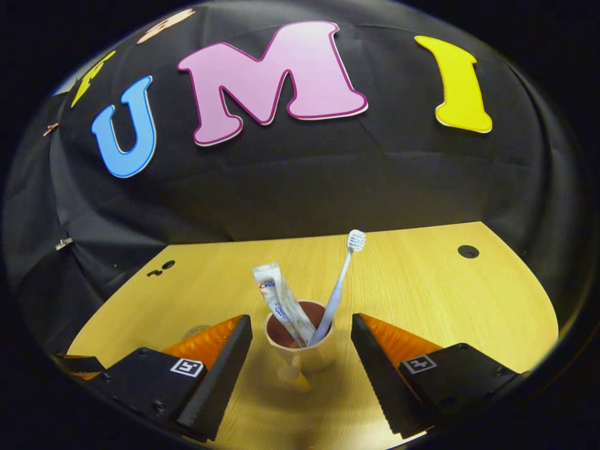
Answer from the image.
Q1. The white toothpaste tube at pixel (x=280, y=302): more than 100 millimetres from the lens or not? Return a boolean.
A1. true

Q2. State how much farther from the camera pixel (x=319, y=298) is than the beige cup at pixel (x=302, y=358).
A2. 161 millimetres

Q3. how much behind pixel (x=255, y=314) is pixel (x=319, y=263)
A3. 106 millimetres

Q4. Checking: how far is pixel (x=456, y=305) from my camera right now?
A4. 216 millimetres

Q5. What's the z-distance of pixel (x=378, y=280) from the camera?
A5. 327 millimetres

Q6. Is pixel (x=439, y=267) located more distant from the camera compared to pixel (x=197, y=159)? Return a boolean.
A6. false

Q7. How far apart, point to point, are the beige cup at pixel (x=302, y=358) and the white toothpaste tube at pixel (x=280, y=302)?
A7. 74 millimetres

